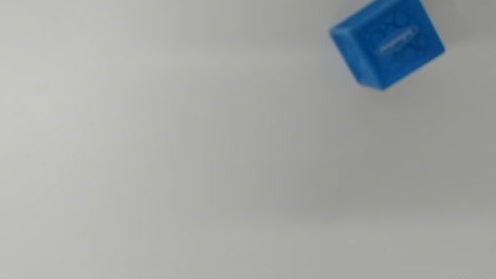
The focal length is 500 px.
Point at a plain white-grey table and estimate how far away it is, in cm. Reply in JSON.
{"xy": [135, 117], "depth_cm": 42.9}
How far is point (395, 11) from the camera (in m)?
0.370
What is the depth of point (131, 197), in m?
0.445
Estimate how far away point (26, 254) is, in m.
0.453
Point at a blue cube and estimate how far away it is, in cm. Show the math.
Position in the image: (387, 38)
Opposite edges: (346, 64), (428, 15)
Size in pixels = √((428 - 346)² + (64 - 15)²) = 96 px
Physical size ≈ 7.1 cm
Depth = focal length × physical size / size in pixels = 500 × 7.1 / 96 = 37.0 cm
